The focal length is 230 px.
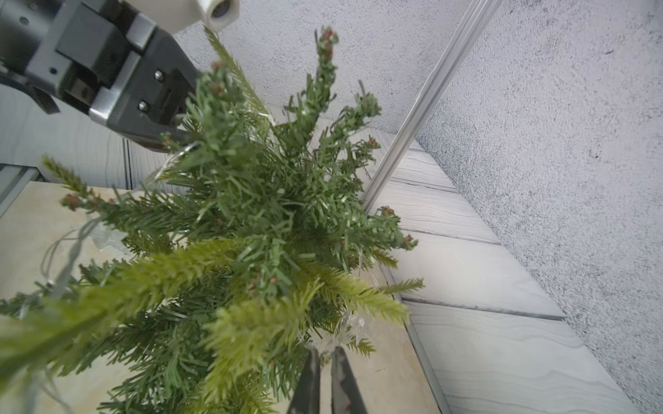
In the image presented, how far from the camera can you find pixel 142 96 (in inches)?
5.24

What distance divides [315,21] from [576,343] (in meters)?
0.577

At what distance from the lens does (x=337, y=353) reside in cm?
9.0

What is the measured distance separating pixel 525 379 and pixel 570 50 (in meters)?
0.451

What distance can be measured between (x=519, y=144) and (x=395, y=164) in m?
0.262

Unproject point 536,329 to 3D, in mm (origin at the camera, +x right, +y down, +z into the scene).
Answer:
(314, 152, 347)

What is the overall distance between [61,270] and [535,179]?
743mm

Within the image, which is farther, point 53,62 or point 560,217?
point 560,217

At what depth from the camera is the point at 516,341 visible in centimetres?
36.6

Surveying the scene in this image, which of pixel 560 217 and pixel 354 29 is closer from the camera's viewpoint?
pixel 560 217

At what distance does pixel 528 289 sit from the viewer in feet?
1.188

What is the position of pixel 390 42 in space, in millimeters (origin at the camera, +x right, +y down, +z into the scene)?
(114, -303, 422)

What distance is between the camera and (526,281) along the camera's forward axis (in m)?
0.366

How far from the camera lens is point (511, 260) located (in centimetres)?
38.7

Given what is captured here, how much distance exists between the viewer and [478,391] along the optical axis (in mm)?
403

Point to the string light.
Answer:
(346, 328)

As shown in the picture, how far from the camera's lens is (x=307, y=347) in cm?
11.5

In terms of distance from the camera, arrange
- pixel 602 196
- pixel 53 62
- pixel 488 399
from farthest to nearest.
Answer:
1. pixel 488 399
2. pixel 602 196
3. pixel 53 62
